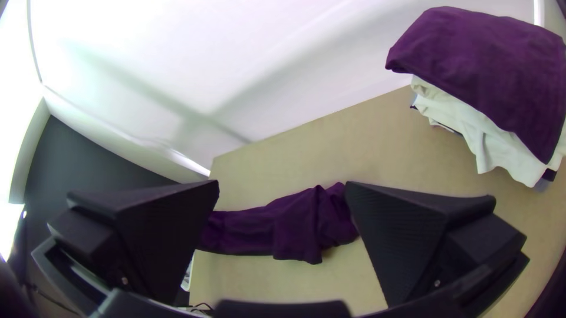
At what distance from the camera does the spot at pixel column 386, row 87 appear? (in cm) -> 53.9 centimeters
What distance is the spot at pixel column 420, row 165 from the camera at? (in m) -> 0.317 meters
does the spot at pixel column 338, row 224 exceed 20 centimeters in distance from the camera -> Yes
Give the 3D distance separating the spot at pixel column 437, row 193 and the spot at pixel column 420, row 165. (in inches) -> 2.6 inches
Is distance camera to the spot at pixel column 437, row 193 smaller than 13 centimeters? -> No
